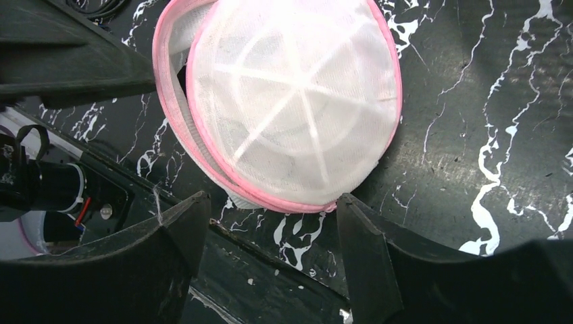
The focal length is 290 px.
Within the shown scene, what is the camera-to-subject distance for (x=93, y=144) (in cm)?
40.4

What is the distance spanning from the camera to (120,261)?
0.224 ft

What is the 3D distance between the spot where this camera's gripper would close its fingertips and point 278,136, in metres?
0.06

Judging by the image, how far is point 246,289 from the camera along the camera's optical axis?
0.936ft

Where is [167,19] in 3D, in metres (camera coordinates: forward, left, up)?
(0.184, 0.076, 0.093)

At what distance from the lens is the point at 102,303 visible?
6.1 cm

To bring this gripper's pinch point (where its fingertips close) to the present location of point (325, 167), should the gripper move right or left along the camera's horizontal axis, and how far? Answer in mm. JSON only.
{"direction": "right", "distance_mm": 34}

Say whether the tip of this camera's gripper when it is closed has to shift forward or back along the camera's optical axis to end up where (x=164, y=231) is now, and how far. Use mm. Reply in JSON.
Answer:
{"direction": "back", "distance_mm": 56}

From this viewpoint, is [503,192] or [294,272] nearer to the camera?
[503,192]

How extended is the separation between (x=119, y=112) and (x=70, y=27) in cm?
26.9

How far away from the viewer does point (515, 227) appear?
21.1cm

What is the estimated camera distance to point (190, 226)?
0.387 feet

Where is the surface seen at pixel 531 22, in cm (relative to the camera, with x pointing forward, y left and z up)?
(22.7, -19.1, 11.2)

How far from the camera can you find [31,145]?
416mm

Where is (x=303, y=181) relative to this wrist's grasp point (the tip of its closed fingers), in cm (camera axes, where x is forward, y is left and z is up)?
(5.2, -1.9, 0.6)

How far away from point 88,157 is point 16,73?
30.3 cm

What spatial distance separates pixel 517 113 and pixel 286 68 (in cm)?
18.2

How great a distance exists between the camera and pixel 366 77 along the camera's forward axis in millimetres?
196

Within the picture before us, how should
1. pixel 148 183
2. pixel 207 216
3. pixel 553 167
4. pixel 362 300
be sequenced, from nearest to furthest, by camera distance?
pixel 362 300 → pixel 207 216 → pixel 553 167 → pixel 148 183

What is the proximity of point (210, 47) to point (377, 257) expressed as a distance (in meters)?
0.16

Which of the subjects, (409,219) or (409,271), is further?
(409,219)

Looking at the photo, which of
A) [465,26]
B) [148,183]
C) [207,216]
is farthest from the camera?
[148,183]

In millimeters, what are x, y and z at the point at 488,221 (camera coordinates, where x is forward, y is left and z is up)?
(217, -151, -43)

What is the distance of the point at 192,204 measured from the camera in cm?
12.2

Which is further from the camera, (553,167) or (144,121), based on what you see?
(144,121)

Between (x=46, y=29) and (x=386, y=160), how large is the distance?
24.1 cm

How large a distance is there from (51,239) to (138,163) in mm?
187
